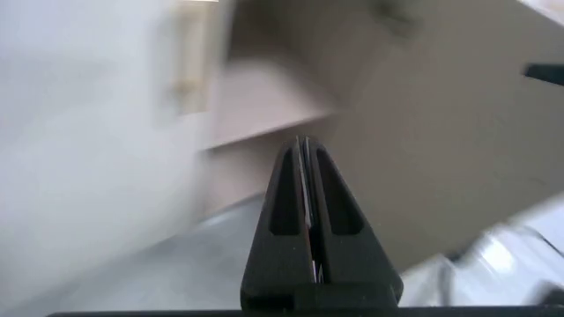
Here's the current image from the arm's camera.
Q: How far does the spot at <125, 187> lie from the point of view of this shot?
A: 43.5 cm
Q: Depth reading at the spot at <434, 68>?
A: 49.8 cm
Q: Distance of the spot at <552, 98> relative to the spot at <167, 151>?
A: 55.7 cm
